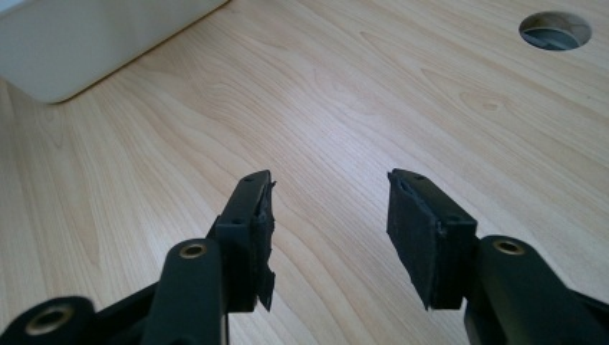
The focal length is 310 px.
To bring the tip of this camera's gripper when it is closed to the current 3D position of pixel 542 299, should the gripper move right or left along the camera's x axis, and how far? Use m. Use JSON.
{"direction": "right", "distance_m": 0.032}

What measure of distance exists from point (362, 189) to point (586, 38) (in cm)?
22.9

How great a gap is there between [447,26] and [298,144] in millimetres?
178

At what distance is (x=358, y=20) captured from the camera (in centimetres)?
31.0

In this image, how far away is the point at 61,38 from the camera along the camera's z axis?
291 millimetres

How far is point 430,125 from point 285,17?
0.20 m

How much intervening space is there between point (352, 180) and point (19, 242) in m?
0.27

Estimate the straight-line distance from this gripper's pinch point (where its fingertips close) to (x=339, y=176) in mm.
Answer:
115

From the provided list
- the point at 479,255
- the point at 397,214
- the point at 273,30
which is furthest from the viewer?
the point at 273,30

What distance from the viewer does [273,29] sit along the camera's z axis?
1.077 feet

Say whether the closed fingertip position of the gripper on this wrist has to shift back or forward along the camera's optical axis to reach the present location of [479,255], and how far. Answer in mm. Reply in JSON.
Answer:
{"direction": "back", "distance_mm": 44}

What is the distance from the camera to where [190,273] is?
6.1cm

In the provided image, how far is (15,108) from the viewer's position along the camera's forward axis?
34.1 centimetres

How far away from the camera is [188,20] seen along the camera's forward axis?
0.35 metres

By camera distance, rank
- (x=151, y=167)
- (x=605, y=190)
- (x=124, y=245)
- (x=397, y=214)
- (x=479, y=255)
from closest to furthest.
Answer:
(x=479, y=255) → (x=397, y=214) → (x=605, y=190) → (x=124, y=245) → (x=151, y=167)

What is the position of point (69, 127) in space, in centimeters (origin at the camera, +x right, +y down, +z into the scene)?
(-23.5, -4.5, 31.0)

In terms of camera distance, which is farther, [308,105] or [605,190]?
[308,105]

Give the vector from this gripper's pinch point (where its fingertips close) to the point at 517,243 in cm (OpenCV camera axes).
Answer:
(3.8, 0.9, -4.4)

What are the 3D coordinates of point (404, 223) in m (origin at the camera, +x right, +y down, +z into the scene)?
(0.029, 0.015, 0.091)

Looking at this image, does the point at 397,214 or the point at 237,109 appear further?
the point at 237,109

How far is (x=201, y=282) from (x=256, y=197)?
0.101 ft

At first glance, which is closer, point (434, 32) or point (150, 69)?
point (434, 32)

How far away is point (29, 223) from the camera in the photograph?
0.846 feet

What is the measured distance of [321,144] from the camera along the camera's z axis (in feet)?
0.80

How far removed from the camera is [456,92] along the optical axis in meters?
0.24

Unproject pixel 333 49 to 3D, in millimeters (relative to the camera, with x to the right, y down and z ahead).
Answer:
(28, -116, 295)

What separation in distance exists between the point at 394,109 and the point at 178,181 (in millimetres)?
181
